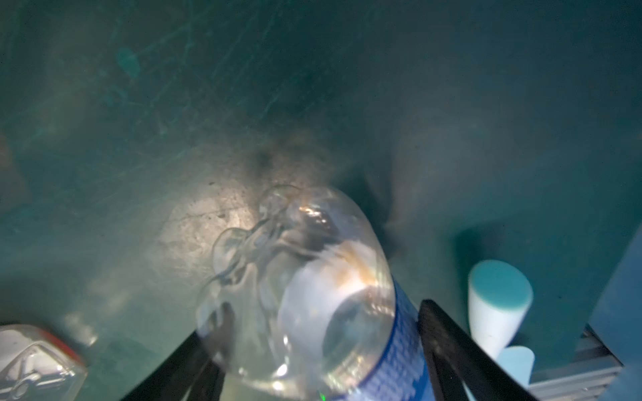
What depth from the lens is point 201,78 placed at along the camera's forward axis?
0.078m

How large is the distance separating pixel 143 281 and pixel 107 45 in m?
0.109

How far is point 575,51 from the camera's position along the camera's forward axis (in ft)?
0.272

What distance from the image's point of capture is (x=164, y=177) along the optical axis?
0.311 ft

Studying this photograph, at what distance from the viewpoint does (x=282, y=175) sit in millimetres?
98

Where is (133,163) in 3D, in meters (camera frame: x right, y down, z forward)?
(-0.077, -0.008, 0.091)

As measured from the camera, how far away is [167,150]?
89mm

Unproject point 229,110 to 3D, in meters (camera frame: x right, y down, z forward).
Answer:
(-0.035, -0.026, 0.084)

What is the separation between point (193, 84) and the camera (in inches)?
3.11

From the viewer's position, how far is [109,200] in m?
0.098

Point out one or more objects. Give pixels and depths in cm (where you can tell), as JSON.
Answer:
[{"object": "pale trowel handle", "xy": [497, 298], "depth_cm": 10.9}, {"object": "blue-labelled bottle", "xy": [312, 277]}]

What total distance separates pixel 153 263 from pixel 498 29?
178 mm

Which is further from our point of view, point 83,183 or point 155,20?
point 83,183

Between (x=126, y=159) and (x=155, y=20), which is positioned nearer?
(x=155, y=20)

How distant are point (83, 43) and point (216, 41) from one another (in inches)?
1.64

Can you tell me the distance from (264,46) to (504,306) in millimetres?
148

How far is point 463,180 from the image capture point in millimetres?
106
